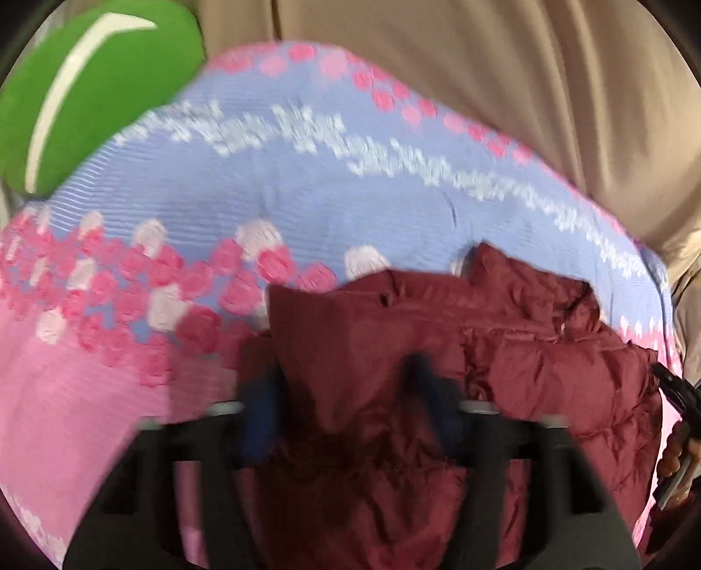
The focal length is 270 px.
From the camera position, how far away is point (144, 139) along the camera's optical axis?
0.21 m

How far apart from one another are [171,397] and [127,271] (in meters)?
0.11

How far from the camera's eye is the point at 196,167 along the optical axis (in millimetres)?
219

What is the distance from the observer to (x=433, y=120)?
0.33 metres

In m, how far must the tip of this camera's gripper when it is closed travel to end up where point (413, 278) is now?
0.09

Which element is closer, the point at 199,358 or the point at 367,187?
the point at 199,358

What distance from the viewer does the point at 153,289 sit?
16.6cm

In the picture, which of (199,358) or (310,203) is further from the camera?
(310,203)

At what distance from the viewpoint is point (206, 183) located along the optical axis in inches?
8.45

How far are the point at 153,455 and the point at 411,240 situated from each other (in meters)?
0.24

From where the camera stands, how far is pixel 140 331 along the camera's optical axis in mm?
148

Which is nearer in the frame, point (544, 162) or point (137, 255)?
point (137, 255)

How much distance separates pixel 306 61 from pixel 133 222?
27.5 cm

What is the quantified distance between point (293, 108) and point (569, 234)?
409 mm

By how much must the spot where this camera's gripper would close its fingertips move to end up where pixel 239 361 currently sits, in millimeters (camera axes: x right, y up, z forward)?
(-69, -13, 24)

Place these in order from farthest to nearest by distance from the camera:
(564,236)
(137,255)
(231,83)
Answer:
(564,236)
(231,83)
(137,255)

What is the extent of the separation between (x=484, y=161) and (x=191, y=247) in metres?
0.38

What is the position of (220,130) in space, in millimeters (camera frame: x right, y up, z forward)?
(-145, 175, 240)

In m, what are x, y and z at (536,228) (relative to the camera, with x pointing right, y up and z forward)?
(0.239, 0.074, 0.278)

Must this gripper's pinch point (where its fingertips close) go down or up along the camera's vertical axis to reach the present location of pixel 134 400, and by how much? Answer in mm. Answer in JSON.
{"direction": "down", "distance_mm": 41}

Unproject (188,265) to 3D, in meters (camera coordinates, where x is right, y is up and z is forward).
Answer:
(-0.125, 0.016, 0.181)

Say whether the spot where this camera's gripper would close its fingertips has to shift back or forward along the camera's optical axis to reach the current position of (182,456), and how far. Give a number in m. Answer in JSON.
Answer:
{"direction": "back", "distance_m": 0.074}

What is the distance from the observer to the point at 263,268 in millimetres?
193

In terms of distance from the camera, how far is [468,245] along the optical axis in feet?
0.83

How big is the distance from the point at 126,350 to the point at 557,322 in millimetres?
379

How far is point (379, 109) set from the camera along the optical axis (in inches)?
11.57

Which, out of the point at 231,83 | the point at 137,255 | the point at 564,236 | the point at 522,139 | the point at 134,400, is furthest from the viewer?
the point at 522,139
